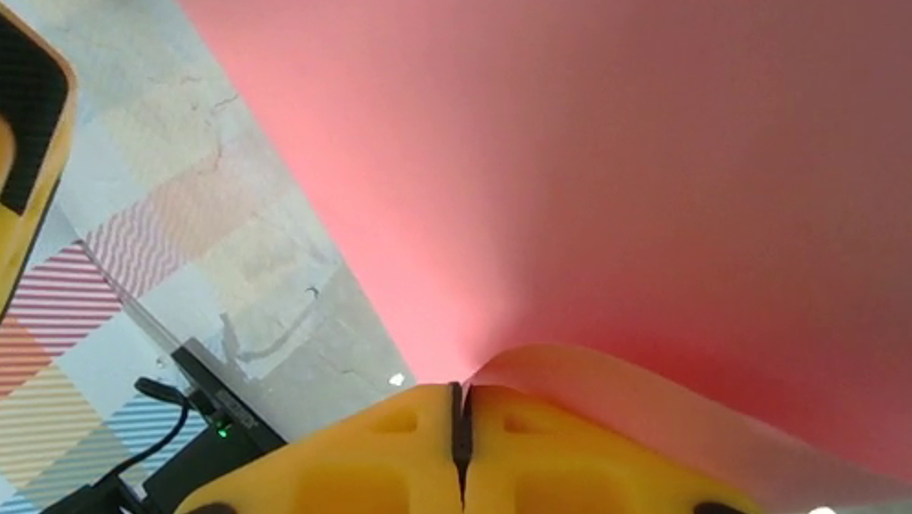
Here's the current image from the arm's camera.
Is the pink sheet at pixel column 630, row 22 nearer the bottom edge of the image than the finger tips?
No.
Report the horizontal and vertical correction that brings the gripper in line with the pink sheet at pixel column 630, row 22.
The move is 0.013 m right and 0.056 m up.
